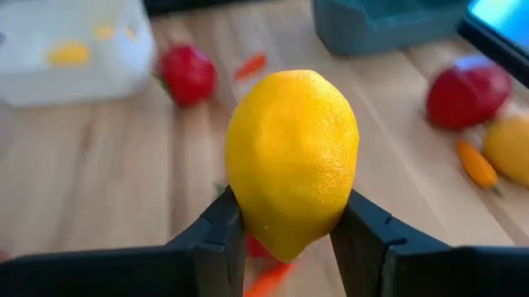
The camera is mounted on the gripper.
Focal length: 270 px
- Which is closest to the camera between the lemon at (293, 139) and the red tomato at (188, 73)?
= lemon
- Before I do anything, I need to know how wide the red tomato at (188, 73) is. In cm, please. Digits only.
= 5.3
